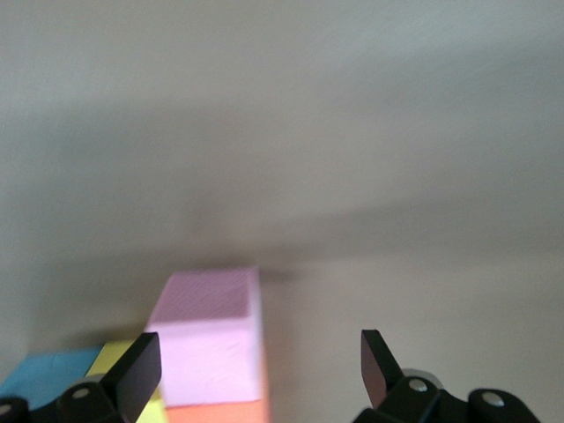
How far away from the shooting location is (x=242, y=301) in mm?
199

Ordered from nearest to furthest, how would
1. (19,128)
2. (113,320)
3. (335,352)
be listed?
(19,128) < (113,320) < (335,352)

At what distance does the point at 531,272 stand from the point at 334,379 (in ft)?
0.580

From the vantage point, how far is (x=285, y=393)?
288 millimetres

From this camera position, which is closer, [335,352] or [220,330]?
[220,330]

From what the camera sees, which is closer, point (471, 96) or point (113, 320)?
point (471, 96)

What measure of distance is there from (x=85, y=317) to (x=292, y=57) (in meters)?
0.235

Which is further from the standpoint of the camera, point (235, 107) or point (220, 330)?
point (235, 107)

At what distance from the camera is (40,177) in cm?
21.6

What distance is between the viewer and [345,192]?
0.229 metres

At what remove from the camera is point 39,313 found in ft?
0.822

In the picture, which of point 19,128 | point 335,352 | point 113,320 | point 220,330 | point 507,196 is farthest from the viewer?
point 335,352

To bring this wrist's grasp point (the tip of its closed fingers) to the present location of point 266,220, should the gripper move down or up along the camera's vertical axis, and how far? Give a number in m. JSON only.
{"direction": "up", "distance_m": 0.054}

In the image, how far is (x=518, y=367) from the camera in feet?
0.954

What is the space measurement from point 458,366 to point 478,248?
0.112 m

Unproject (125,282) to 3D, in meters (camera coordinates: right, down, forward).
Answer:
(-0.114, 0.050, 0.245)

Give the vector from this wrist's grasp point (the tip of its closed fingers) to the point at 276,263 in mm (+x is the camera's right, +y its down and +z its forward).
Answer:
(5, -23, 81)

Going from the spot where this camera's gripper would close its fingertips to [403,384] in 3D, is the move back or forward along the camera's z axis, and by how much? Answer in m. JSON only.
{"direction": "back", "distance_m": 0.058}

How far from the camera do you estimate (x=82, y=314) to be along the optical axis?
0.252m

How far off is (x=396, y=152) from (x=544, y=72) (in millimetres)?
100

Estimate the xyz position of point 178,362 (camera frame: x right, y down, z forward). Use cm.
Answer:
(-5.7, 8.1, 18.2)

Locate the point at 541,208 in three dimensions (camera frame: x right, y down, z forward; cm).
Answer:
(18.3, -0.3, 23.9)

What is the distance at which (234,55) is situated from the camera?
0.644ft

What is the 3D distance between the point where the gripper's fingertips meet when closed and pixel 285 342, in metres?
0.115

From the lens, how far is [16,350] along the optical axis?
0.857 ft

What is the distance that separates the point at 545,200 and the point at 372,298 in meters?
0.139

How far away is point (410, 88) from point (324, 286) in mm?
147
